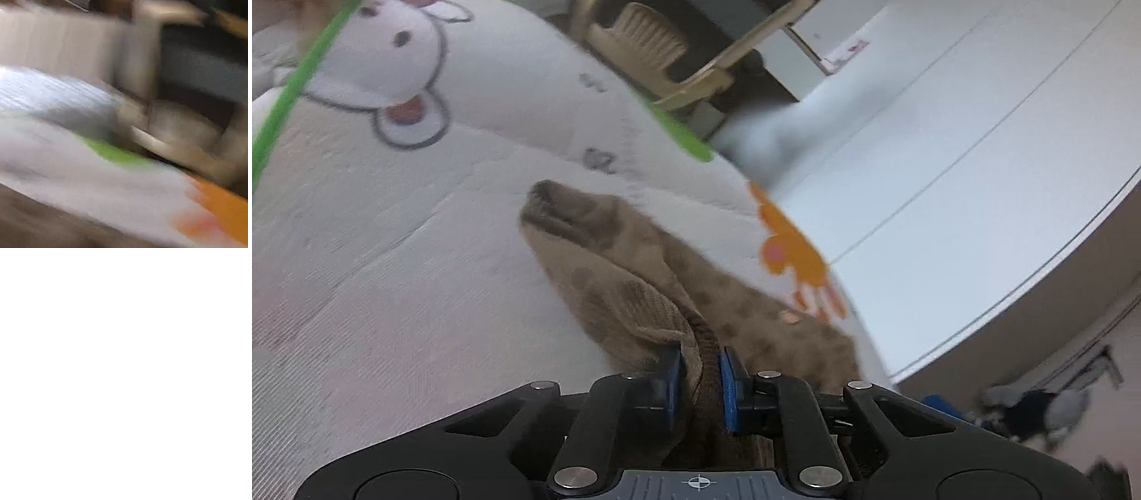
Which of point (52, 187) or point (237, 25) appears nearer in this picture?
point (52, 187)

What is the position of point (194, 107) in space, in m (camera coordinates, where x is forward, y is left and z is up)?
(1.140, -0.234, 0.059)

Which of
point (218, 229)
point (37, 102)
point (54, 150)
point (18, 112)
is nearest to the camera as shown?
point (218, 229)

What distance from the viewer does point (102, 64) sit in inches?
61.31

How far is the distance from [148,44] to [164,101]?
0.21 metres

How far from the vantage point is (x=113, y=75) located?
1.20 metres

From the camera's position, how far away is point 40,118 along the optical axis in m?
0.84

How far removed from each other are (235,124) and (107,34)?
74.4cm

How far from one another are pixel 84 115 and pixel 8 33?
3.213ft

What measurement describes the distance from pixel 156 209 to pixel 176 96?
807mm

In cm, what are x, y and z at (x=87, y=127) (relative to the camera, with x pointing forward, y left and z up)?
(101.6, 10.9, -1.1)

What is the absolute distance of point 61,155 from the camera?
1.559 feet

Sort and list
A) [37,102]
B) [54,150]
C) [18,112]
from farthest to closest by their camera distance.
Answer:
[37,102], [18,112], [54,150]

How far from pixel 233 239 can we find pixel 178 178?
0.13m

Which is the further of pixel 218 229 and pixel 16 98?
pixel 16 98

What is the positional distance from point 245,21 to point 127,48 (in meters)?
0.41

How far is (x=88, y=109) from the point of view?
1043 millimetres

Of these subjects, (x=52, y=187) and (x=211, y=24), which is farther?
(x=211, y=24)

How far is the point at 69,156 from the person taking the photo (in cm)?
47.7

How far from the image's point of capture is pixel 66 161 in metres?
0.46

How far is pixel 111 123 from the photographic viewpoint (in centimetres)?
116.2

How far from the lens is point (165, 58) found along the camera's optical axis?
115.7 centimetres

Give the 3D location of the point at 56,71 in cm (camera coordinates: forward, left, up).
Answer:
(163.4, 32.1, 25.9)
